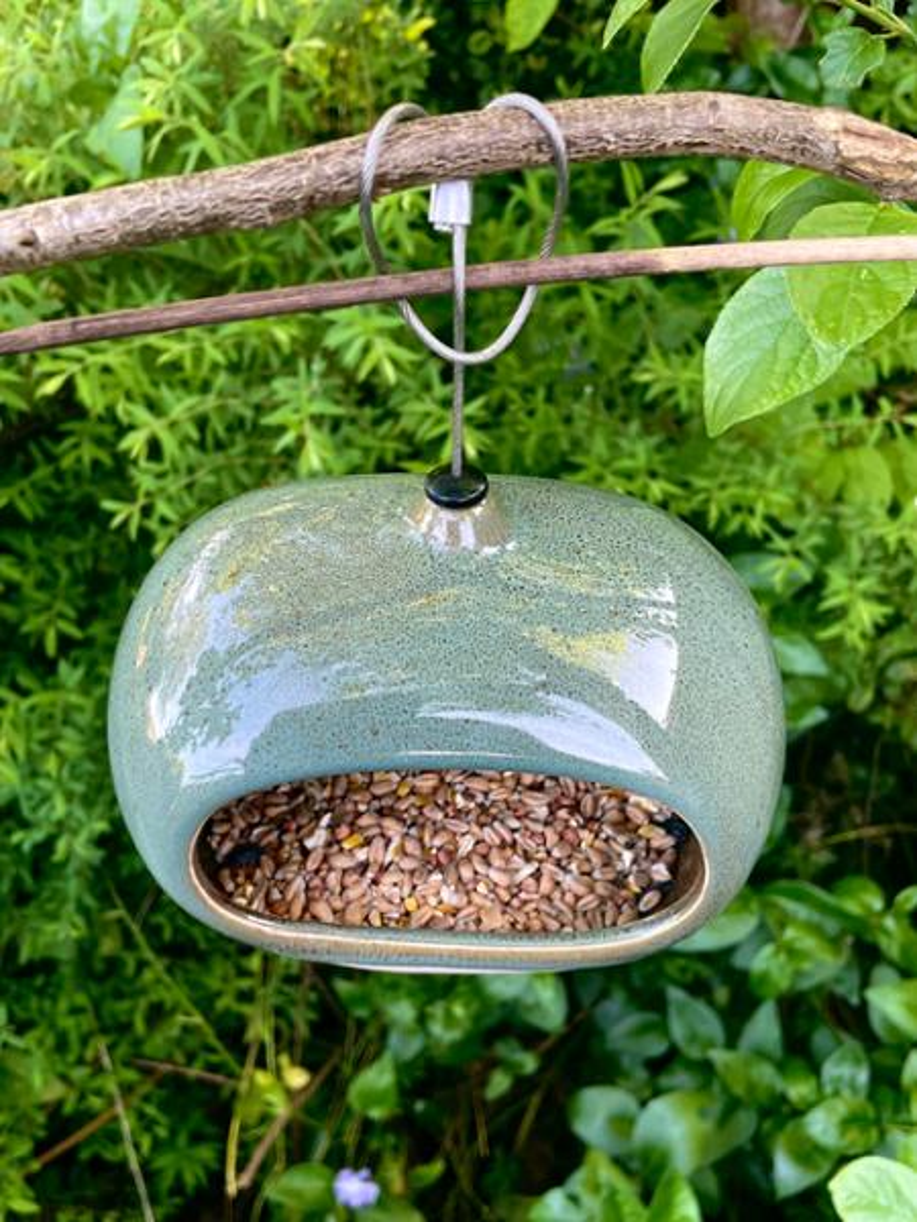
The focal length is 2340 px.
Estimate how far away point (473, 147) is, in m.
0.584
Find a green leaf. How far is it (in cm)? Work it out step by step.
Pixel: (761, 355)
Opposite edges: (718, 434), (785, 275)
Apparent size = sqrt((785 - 718)^2 + (434 - 275)^2) = 173 px
Real size: about 4.8 cm
Depth = focal length * real size / apparent size = 2340 * 4.8 / 173 = 64.9 cm
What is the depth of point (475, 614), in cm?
60.0
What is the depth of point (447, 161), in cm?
58.5
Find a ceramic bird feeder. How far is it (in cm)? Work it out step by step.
Pixel: (447, 685)
Opposite edges: (117, 673), (777, 703)
Apparent size = sqrt((777 - 117)^2 + (703 - 673)^2) = 661 px
Real size: about 17.3 cm
Depth = focal length * real size / apparent size = 2340 * 17.3 / 661 = 61.2 cm
